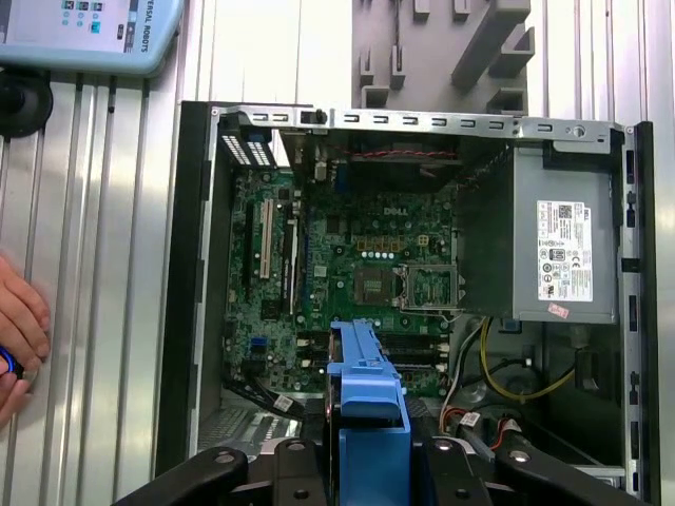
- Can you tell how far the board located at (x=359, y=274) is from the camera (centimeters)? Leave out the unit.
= 45.9
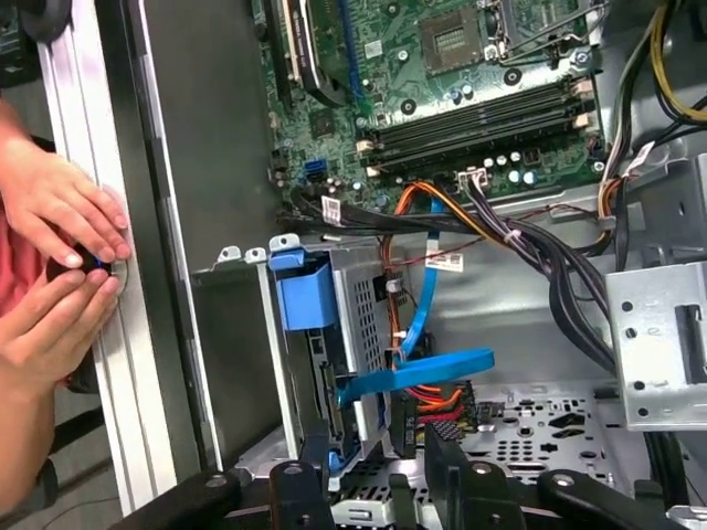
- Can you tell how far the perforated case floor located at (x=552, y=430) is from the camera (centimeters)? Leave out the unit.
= 26.9
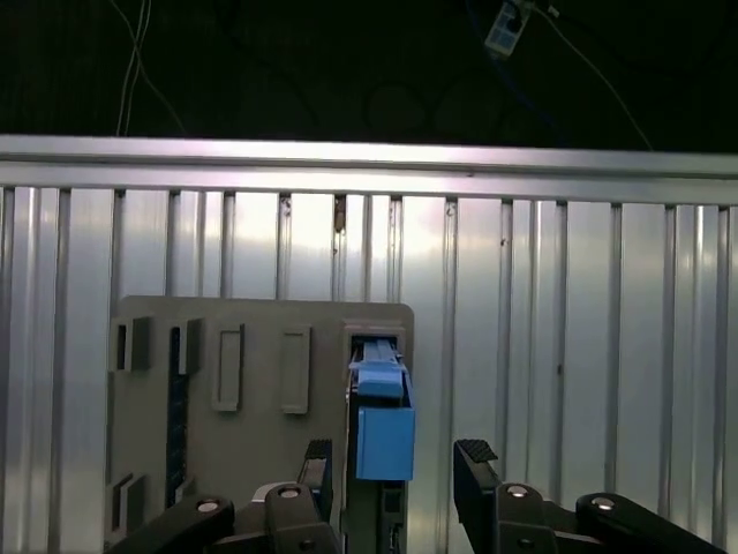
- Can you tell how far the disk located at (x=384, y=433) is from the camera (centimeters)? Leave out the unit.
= 16.7
